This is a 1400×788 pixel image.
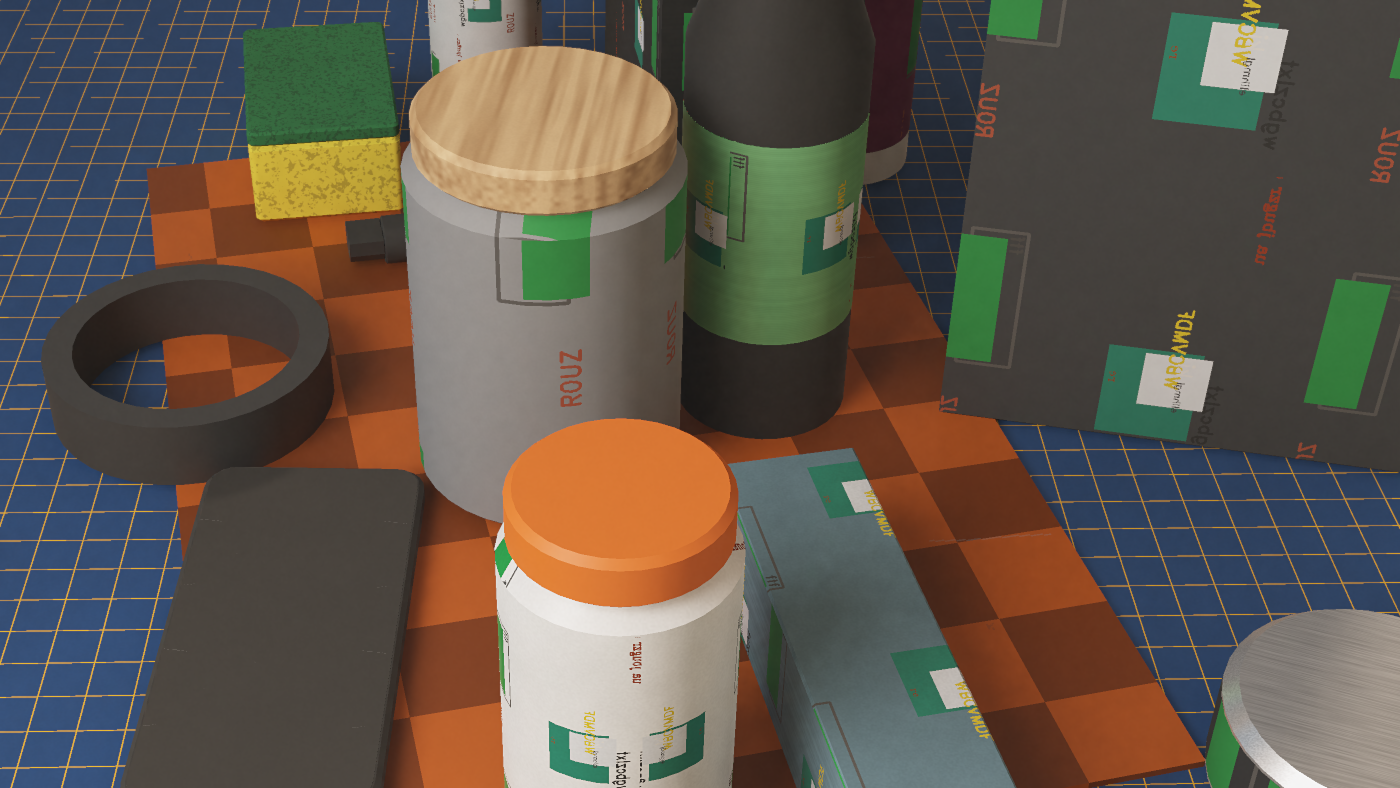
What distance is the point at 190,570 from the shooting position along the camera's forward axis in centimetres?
62.2

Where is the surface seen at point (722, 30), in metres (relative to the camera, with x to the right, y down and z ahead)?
(0.007, -0.111, 0.616)

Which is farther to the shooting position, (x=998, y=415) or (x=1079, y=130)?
(x=998, y=415)

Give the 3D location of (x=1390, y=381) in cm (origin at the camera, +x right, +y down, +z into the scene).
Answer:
(22.9, -0.4, 67.0)

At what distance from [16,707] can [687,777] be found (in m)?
0.213

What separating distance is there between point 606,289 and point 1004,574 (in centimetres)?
16.0

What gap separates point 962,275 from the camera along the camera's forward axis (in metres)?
0.675

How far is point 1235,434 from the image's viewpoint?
0.694 metres

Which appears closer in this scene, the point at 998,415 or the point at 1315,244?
the point at 1315,244

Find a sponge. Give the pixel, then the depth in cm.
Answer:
(321,121), 78.1 cm

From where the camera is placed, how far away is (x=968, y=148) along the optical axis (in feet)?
2.837

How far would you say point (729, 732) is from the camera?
516 millimetres

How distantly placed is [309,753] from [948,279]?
334mm

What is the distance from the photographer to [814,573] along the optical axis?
1.905 ft

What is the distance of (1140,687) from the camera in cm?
60.5

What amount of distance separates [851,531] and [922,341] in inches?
6.51

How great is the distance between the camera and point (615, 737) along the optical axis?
0.489m
